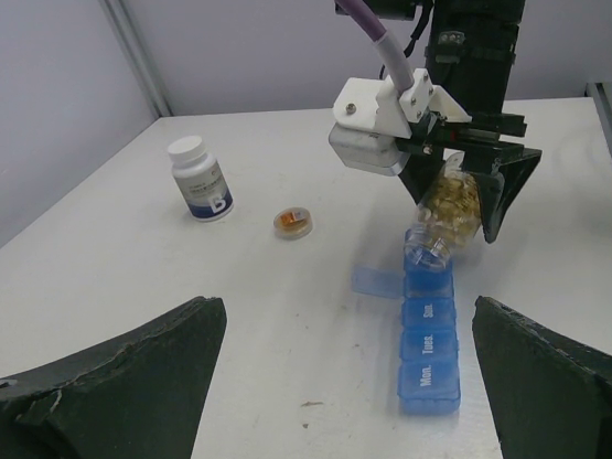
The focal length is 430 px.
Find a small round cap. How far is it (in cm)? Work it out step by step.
Pixel: (292, 221)
Edge pixels: (274, 228), (310, 219)
Size in the image = √((310 - 274)² + (228 - 219)²) = 37 px
Actual size ≈ 3.8 cm
Depth = focal length × actual size / size in the image = 430 × 3.8 / 37 = 44.2 cm
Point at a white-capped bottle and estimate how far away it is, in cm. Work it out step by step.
Pixel: (201, 178)
Edge pixels: (183, 138), (214, 217)
Size in the image = √((214 - 183)² + (217 - 138)²) = 85 px
Actual size ≈ 9.1 cm
Depth = focal length × actual size / size in the image = 430 × 9.1 / 85 = 46.0 cm
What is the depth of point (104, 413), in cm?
8.0
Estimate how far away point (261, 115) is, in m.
0.705
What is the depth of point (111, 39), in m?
0.706
